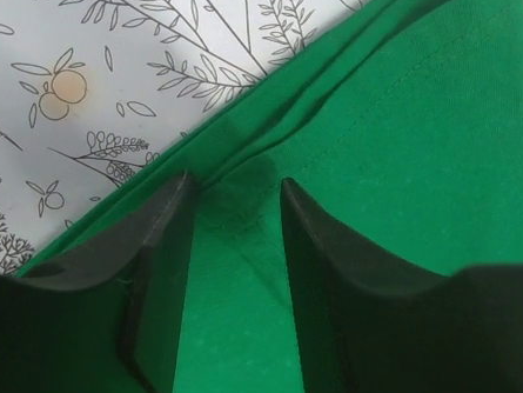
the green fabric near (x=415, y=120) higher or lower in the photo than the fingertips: higher
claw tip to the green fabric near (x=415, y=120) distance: 7.1 centimetres
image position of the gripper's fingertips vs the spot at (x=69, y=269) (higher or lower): higher
